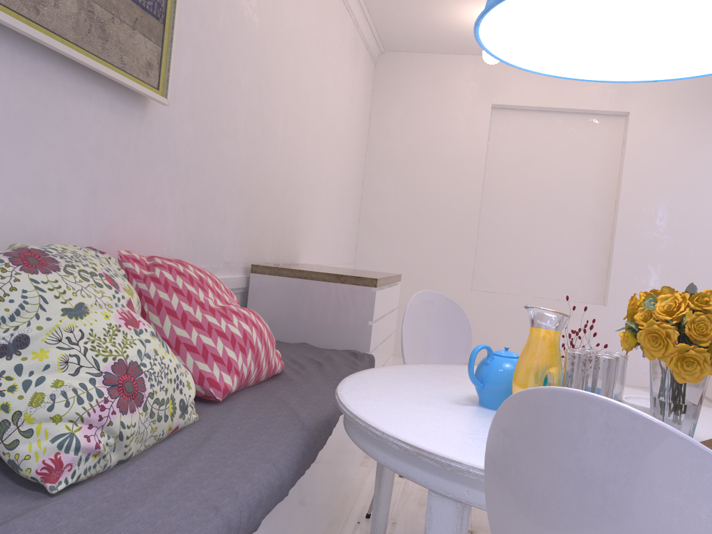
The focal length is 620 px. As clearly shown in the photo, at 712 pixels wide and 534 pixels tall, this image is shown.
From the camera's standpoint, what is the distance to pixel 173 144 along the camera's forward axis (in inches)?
91.0

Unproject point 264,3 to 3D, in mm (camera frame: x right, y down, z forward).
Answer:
(-453, -1297, 3040)

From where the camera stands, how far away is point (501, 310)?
584 cm

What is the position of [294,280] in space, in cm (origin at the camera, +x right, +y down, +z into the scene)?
(-31, 7, 310)

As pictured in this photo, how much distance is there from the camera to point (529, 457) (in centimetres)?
77

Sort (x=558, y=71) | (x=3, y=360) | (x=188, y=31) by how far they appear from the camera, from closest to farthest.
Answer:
(x=3, y=360), (x=558, y=71), (x=188, y=31)

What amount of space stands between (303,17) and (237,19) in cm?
101

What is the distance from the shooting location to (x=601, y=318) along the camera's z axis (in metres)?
5.67

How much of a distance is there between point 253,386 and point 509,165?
4506 mm

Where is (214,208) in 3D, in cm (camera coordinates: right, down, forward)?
(-63, -26, 273)

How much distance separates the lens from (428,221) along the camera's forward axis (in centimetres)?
596

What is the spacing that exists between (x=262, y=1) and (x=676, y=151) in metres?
4.19

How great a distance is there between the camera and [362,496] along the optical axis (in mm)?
2457

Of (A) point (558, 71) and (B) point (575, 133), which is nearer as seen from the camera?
(A) point (558, 71)

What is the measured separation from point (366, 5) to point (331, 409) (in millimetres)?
3978

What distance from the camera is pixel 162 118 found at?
7.26 feet

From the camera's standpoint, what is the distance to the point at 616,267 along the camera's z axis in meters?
5.64

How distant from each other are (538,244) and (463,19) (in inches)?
85.8

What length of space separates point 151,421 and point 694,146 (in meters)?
5.60

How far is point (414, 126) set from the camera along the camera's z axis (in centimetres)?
598

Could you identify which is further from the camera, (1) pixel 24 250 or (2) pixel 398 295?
(2) pixel 398 295

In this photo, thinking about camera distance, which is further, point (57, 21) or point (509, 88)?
point (509, 88)

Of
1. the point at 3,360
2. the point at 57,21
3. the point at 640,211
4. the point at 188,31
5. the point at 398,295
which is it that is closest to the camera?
the point at 3,360
